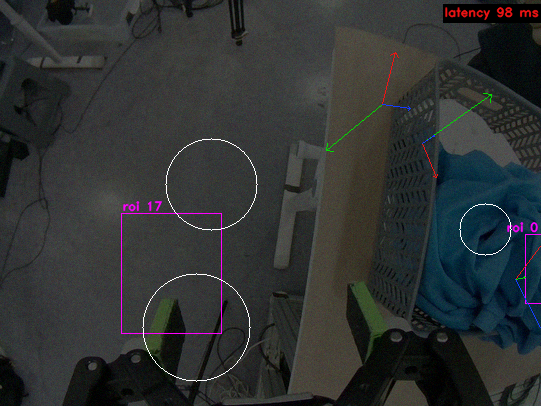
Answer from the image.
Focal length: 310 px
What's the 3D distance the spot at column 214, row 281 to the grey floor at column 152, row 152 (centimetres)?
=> 60.3 cm
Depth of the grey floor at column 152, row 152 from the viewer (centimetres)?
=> 122.2 cm
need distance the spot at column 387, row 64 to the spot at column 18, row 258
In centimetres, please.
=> 168.8 cm
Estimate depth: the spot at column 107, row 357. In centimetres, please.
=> 118.4 cm
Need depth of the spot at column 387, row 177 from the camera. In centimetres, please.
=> 38.4 cm
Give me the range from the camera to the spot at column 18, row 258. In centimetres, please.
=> 114.3 cm
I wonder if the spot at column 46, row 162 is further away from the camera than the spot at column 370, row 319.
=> Yes
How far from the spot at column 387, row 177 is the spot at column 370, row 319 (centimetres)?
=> 31.1 cm
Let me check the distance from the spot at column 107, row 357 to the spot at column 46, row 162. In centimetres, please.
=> 97.4 cm
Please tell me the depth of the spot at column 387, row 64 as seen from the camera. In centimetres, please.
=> 40.2 cm
